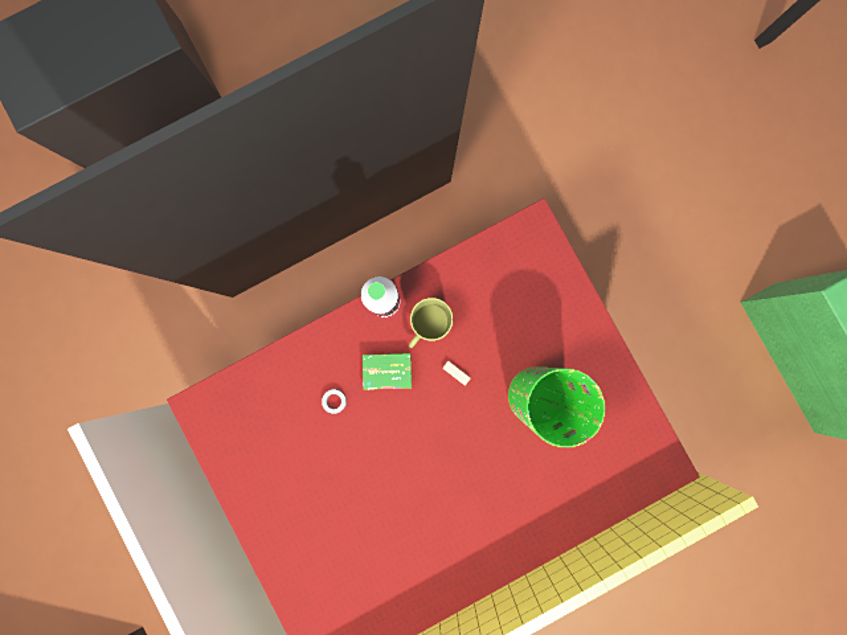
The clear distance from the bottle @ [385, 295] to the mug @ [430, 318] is 33 mm.
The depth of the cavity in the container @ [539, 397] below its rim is 231 mm.
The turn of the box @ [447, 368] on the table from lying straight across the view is 38 degrees.
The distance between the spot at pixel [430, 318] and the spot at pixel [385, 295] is 202 mm.
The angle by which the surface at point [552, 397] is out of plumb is 90 degrees.
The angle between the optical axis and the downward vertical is 3 degrees.
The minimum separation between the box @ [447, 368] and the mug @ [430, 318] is 52 mm.
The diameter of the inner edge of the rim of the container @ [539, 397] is 128 mm.
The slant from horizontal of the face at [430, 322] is 0 degrees.
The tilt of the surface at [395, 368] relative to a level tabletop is 0 degrees.
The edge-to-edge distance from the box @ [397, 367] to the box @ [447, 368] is 66 mm.
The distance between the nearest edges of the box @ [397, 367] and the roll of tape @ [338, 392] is 43 mm.
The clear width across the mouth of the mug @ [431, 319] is 78 mm.
